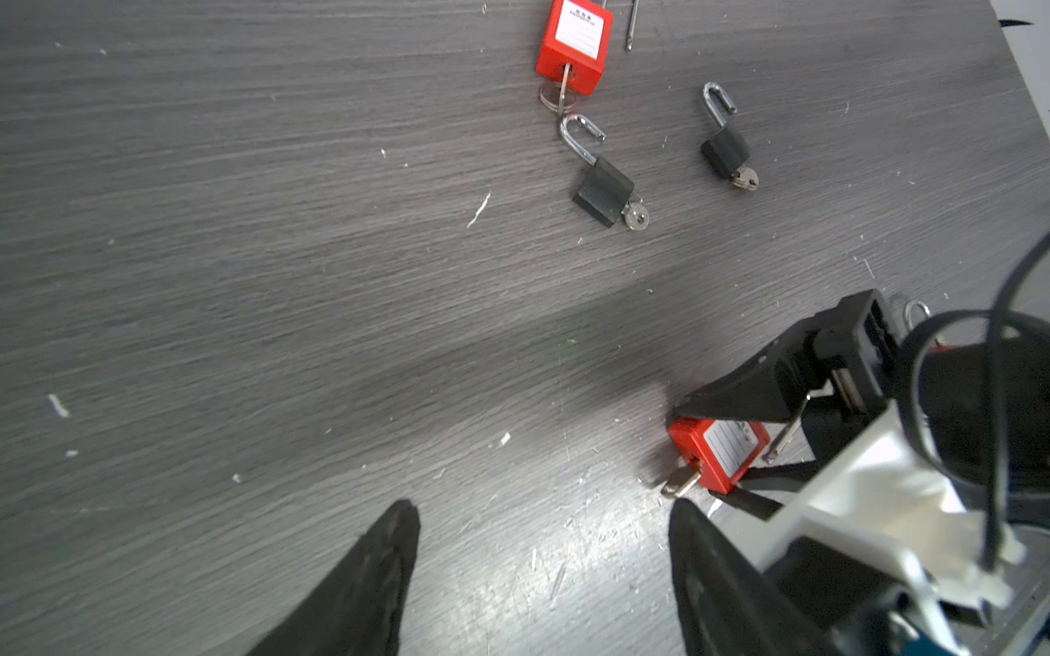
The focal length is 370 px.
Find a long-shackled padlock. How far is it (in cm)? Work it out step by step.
Position in the image: (727, 151)
Endpoints: (705, 84), (736, 185)
Size in the image = √((736 - 705)² + (185 - 84)²) = 106 px
Real size ≈ 7.4 cm
Depth = focal length · real size / size in the image = 370 · 7.4 / 106 = 25.8 cm
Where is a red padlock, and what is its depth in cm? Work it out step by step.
Position in the image: (577, 33)
Endpoints: (543, 37), (606, 52)
Size in the image = √((606 - 543)² + (52 - 37)²) = 65 px
Real size ≈ 3.9 cm
Depth = focal length · real size / size in the image = 370 · 3.9 / 65 = 22.2 cm
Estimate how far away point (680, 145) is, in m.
0.26
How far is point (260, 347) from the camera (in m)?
0.16
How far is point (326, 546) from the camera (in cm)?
16.0
